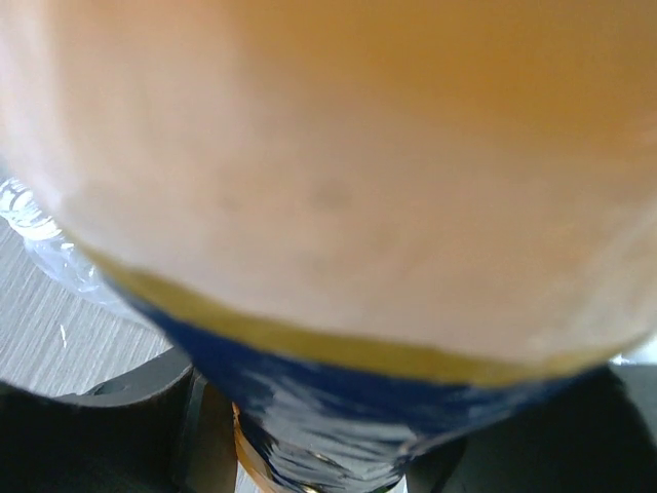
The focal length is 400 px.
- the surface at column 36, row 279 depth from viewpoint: 41 cm.
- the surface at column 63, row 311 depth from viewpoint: 39 cm.
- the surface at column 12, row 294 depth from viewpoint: 40 cm.
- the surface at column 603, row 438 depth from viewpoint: 3 cm.
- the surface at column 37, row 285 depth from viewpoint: 40 cm.
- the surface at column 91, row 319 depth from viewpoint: 39 cm.
